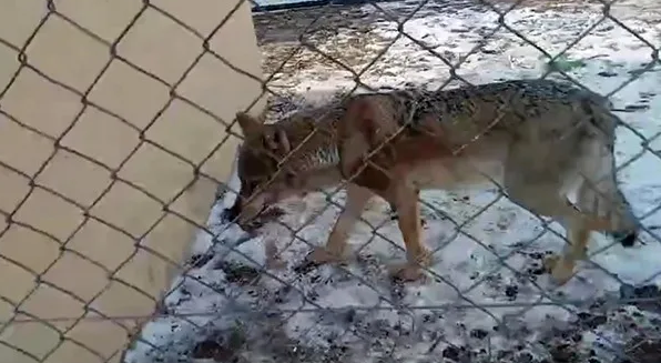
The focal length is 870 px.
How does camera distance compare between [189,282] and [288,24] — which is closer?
[189,282]

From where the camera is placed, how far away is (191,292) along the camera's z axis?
2889mm

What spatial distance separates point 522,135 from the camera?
267 centimetres

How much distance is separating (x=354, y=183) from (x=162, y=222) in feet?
2.21

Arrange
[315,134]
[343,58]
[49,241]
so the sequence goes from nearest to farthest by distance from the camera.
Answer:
[49,241] → [315,134] → [343,58]

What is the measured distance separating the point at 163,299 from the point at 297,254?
1.71 ft

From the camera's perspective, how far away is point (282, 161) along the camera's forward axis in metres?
2.75

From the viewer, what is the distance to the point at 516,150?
2.71 metres

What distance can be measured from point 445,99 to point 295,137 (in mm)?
539

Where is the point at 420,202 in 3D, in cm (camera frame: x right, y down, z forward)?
(31, 7, 292)

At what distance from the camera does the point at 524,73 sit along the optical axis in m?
4.30

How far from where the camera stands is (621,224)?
111 inches

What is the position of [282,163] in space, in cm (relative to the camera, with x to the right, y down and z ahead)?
(-15, -6, 272)

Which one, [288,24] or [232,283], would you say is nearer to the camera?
[232,283]

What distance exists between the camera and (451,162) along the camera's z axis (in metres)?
2.81

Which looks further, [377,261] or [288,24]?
[288,24]

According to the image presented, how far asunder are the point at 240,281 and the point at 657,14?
314 cm

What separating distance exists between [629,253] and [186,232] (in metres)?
1.52

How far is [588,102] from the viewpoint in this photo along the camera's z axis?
264cm

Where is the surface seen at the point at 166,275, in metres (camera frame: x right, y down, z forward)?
(-0.55, 0.31, 2.90)

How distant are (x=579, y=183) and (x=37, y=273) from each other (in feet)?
5.48

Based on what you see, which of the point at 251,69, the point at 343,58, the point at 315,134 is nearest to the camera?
the point at 315,134

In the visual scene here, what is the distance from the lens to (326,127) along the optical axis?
2.91 meters
